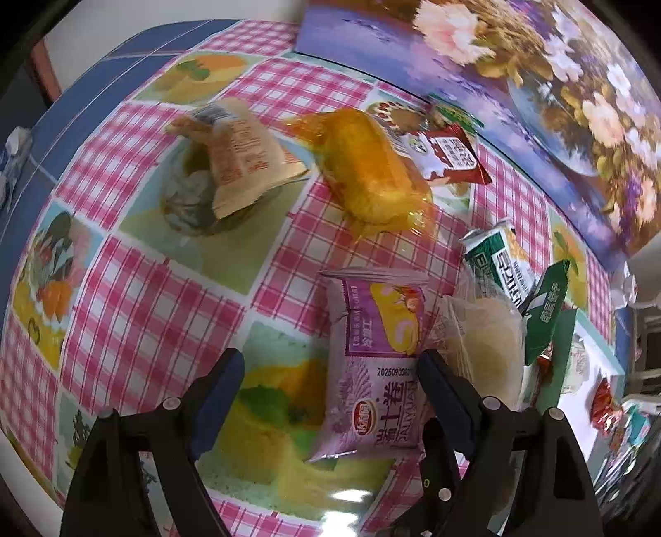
Need depth of the spot at pixel x=162, y=250 from the camera.
[1] 135 mm [2] 278 mm
Answer: 1
Looking at this photo, would you say the spot at pixel x=369, y=199 is nearer to the camera than the spot at pixel x=496, y=175?
[1] Yes [2] No
Answer: 1
How far back from the lens is the spot at pixel x=360, y=359?
[1] 243 mm [2] 108 mm [3] 162 mm [4] 366 mm
Answer: 2
